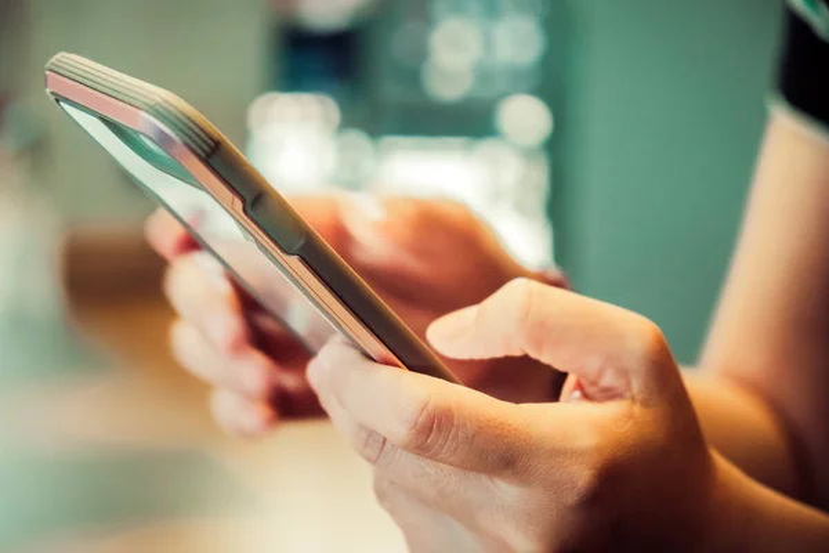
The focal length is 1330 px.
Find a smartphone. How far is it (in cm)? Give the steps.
Pixel: (234, 212)
Endpoints: (54, 57), (455, 380)
Size in pixels = sqrt((455 - 54)**2 + (380 - 57)**2) = 515 px
Actual size ~ 12.0 cm
Depth = focal length * actual size / size in pixels = 1330 * 12.0 / 515 = 31.0 cm
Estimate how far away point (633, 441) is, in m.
0.34
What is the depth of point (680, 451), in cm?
35.4
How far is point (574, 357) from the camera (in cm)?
34.5
